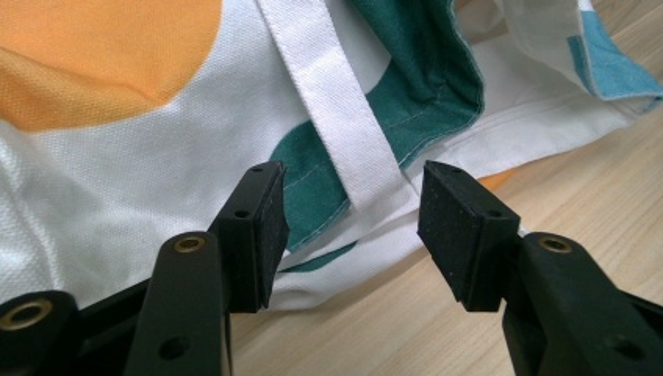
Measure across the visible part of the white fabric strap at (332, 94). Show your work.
Real size ≈ 2.2 cm
Edges: (307, 106), (357, 83)
Apparent size = √((357 - 307)² + (106 - 83)²) = 55 px
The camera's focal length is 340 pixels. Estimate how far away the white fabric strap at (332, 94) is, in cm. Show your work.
Distance = focal length × real size / apparent size = 340 × 2.2 / 55 = 13.6 cm
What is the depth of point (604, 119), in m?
0.191
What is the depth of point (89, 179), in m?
0.105
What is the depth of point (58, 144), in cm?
9.9
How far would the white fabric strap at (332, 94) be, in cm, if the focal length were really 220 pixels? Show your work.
Distance = focal length × real size / apparent size = 220 × 2.2 / 55 = 8.8 cm
